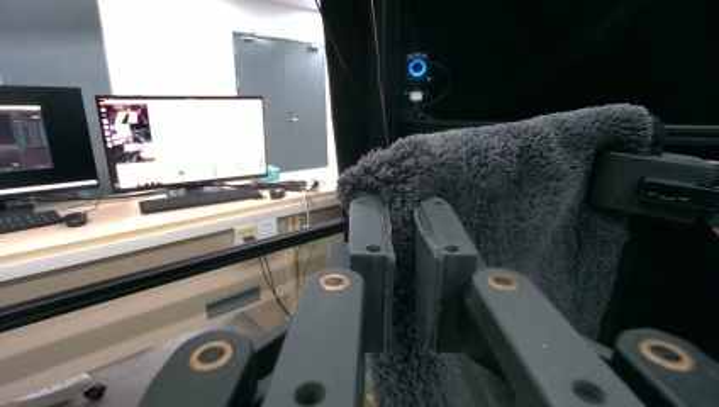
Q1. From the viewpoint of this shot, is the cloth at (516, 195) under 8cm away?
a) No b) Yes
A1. a) No

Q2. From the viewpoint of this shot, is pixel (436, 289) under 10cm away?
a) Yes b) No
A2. a) Yes

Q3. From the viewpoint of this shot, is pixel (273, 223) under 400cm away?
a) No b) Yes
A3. b) Yes

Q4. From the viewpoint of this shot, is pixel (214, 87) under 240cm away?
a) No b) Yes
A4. a) No

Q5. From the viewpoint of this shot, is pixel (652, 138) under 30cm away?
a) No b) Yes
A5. b) Yes

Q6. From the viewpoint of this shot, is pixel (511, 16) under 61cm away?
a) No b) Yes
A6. a) No

